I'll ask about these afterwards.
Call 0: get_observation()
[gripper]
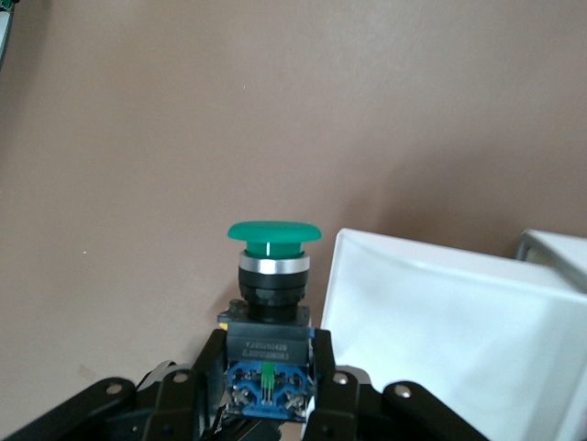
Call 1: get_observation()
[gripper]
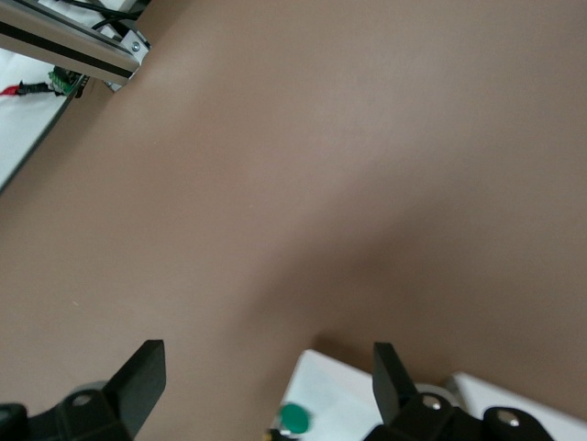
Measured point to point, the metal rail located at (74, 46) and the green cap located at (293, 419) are 46.7 centimetres apart.
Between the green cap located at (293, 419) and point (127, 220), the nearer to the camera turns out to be the green cap located at (293, 419).
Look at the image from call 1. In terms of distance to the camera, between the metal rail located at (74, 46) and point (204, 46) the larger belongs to point (204, 46).
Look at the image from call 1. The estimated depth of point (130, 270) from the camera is 51.2 centimetres.
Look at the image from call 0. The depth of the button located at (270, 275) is 14.1 centimetres.
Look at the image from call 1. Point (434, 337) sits 44.2 centimetres from the camera.
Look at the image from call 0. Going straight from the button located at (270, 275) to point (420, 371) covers 27.4 centimetres.
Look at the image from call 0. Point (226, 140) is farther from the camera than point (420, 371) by 6.1 centimetres.
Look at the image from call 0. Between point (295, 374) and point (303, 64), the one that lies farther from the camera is point (303, 64).
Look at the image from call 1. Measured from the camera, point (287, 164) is 44.4 centimetres away.
